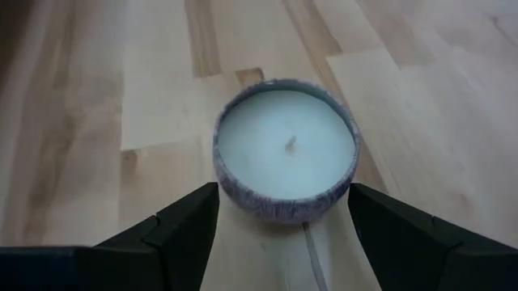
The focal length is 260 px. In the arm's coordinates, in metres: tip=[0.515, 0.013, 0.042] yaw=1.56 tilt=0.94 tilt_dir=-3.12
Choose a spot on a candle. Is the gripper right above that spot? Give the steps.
Candle: at (285, 153)
Going straight down, the gripper lands at: (285, 193)
Gap right in the image ≈ 0.000 m
Gap up in the image ≈ 0.010 m
Image right, in the arm's axes = (cos(yaw), sin(yaw)) = (cos(1.56), sin(1.56)) = (0.011, 1.000)
Image up, in the arm's axes = (-sin(yaw), cos(yaw)) = (-1.000, 0.011)
Move = gap right · image right + gap up · image up = 0.000 · (0.011, 1.000) + 0.010 · (-1.000, 0.011) = (-0.010, 0.000) m
Target = tip + move = (0.515, 0.013) + (-0.010, 0.000) = (0.505, 0.013) m
Length of the move = √((-0.010)² + 0.000²) = 0.010 m
Lined up (within 0.02 m)? 0.010 < 0.02, so yes
